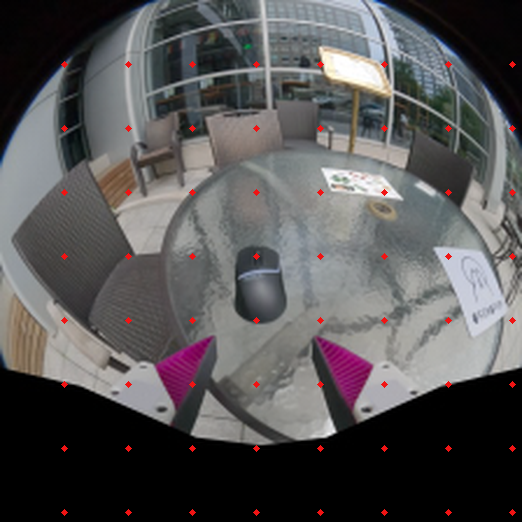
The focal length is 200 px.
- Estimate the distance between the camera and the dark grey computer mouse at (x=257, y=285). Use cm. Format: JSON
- {"estimate_cm": 23.1}
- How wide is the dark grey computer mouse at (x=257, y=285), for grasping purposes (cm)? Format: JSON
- {"estimate_cm": 5.5}
